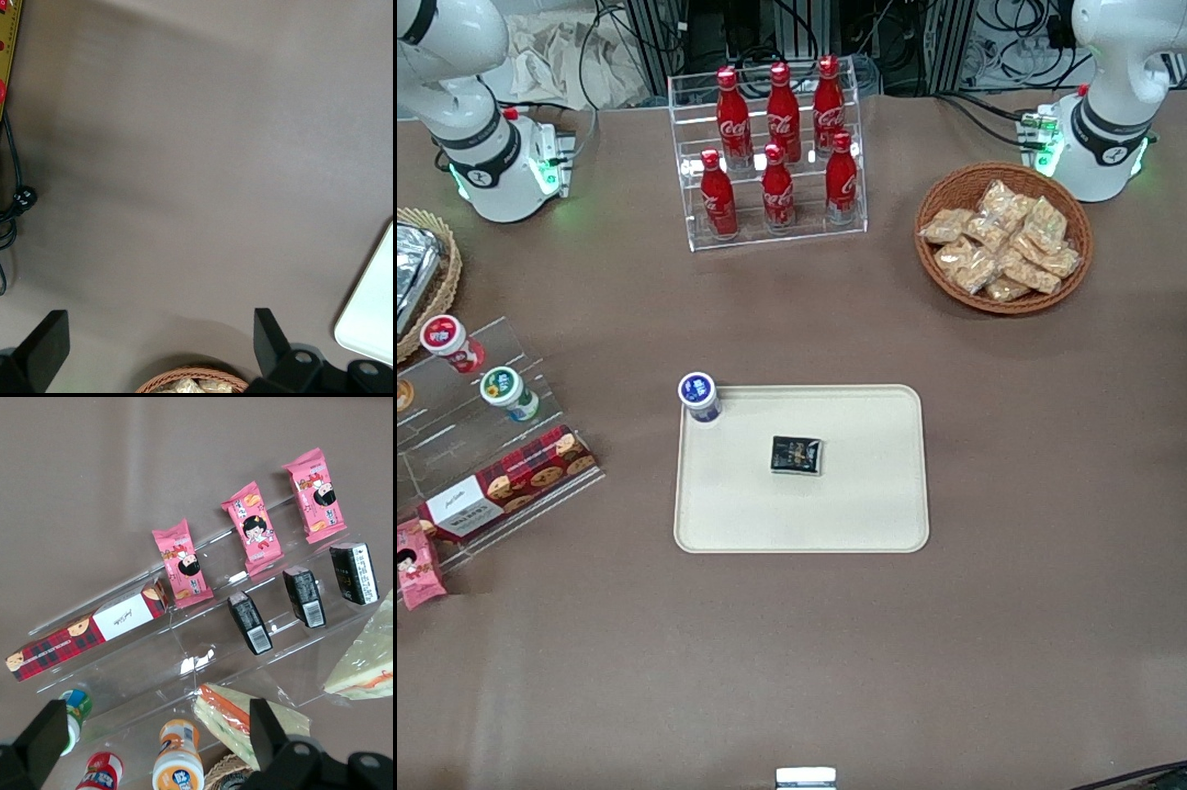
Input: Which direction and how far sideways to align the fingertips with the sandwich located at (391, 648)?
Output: right 223 mm
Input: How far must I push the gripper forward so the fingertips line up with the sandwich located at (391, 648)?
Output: 164 mm
